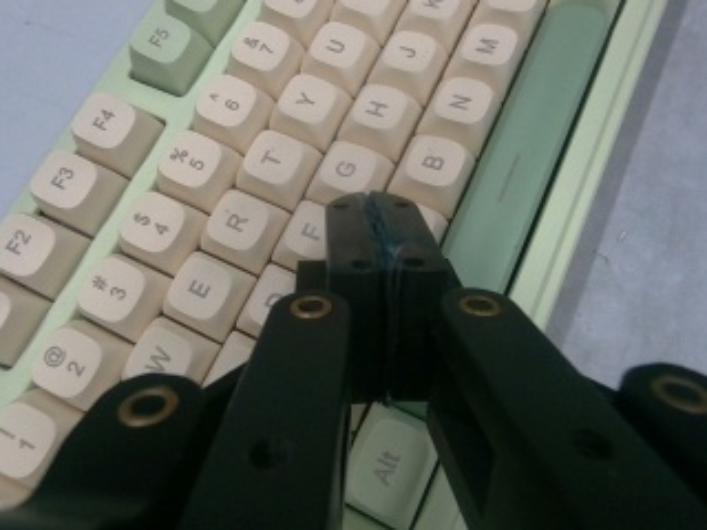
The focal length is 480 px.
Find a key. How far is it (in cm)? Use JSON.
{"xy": [115, 131], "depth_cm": 12.5}
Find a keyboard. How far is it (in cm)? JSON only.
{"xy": [268, 104], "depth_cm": 12.9}
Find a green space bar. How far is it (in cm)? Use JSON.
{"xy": [484, 246], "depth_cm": 11.0}
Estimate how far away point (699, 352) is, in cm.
12.2
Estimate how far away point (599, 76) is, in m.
0.127
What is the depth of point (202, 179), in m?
0.121
